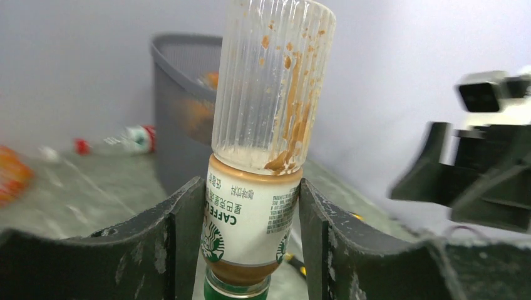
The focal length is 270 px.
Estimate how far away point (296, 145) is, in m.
0.12
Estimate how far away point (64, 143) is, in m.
0.59
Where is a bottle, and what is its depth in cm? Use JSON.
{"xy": [279, 30], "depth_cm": 10.4}
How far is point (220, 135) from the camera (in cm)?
12.3
